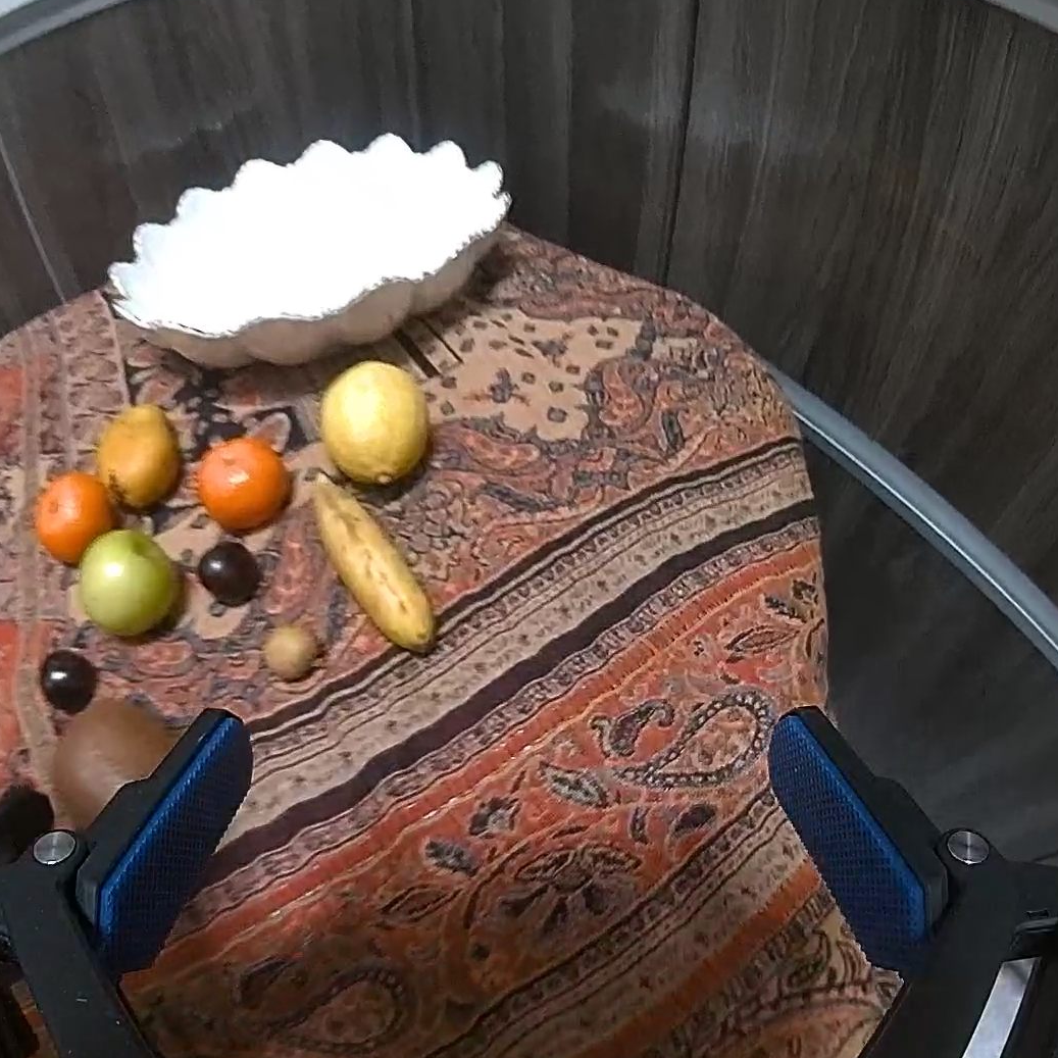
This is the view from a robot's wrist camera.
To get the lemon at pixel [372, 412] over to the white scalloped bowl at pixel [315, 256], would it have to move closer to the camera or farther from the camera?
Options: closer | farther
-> farther
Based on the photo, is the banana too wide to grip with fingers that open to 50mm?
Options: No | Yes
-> No
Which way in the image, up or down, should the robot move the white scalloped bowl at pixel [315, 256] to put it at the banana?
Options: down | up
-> down
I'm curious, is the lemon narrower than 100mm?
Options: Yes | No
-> Yes
